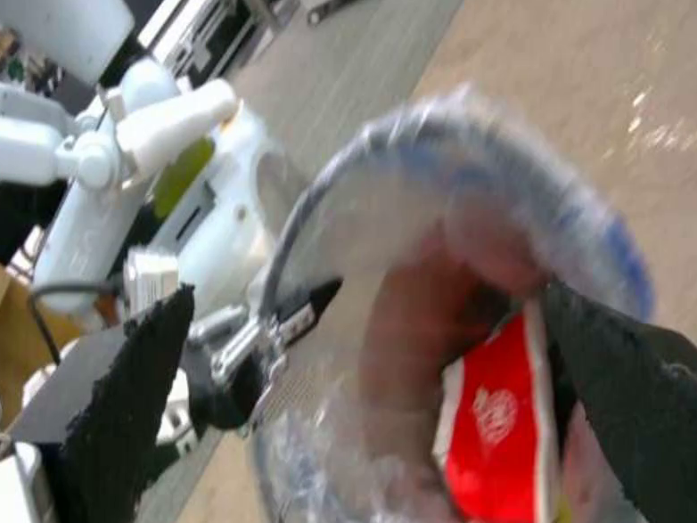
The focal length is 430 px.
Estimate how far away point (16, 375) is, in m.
1.298
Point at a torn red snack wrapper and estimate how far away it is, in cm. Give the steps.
Position in the image: (495, 443)
Endpoints: (439, 421), (554, 411)
Span in the image = √((554 − 439)² + (421 − 411)²) = 115 px
True span ≈ 10.1 cm
Depth = focal length × true span / span in the image = 430 × 10.1 / 115 = 37.8 cm
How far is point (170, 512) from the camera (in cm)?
95.6
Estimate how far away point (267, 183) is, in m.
1.046
